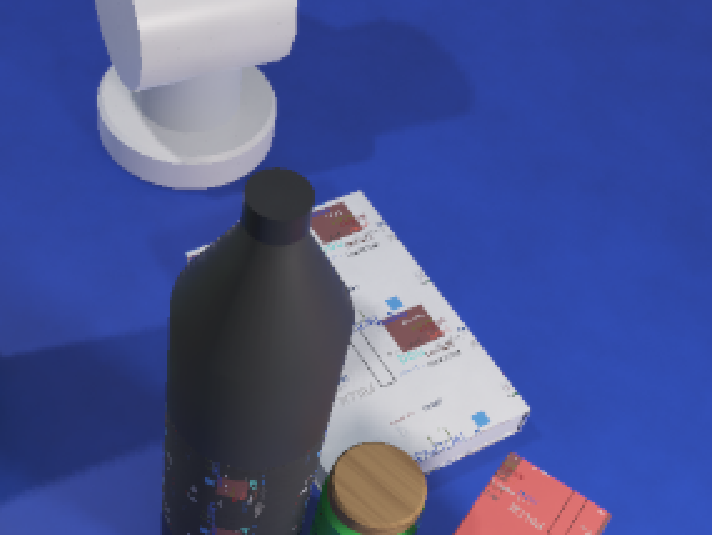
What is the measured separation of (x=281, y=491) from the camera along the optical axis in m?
0.597

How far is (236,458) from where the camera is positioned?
1.843ft

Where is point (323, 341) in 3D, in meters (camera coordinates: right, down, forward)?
(-0.015, 0.034, 0.517)

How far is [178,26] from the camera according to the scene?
788mm

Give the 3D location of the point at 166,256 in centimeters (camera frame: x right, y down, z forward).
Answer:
(-14.2, -0.8, 85.0)

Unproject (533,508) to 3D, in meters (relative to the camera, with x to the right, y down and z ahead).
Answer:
(0.097, 0.133, 0.625)

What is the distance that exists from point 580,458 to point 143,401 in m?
0.304

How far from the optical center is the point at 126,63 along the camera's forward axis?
83.0 centimetres

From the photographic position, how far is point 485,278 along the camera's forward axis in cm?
88.5

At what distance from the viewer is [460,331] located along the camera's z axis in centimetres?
81.3

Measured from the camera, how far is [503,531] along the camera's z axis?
61.3 cm

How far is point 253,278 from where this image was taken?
1.616 feet

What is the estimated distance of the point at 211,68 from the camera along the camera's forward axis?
2.729ft
